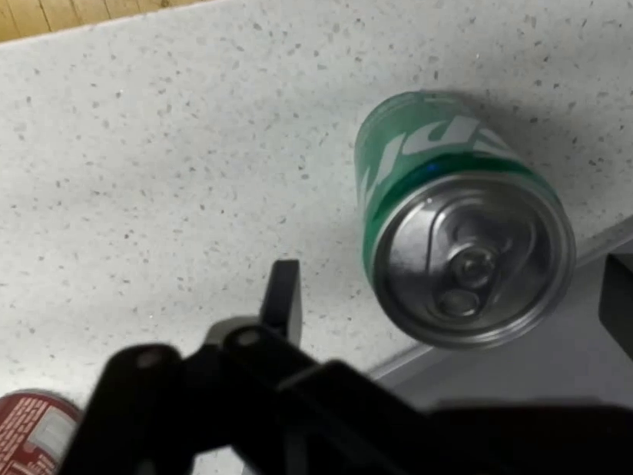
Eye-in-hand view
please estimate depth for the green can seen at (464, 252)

I'd say 14.9 centimeters.

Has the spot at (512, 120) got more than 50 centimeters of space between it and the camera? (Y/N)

N

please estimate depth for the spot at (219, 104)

I'd estimate 23.6 centimeters.

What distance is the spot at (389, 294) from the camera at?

Maybe 15.7 centimeters.

